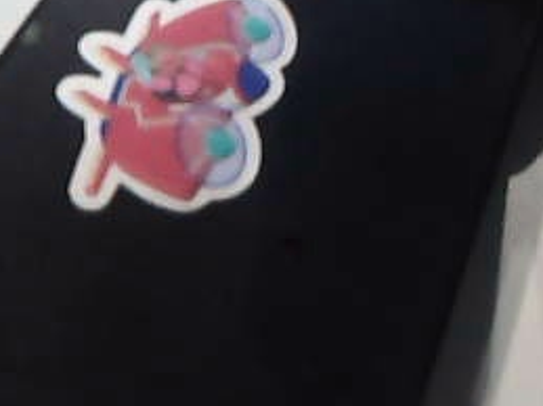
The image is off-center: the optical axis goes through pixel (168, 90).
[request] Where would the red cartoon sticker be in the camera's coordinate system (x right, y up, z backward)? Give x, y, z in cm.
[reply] (0.1, -0.1, -15.0)
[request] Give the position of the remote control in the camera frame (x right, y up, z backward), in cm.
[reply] (1.9, -1.9, -14.2)
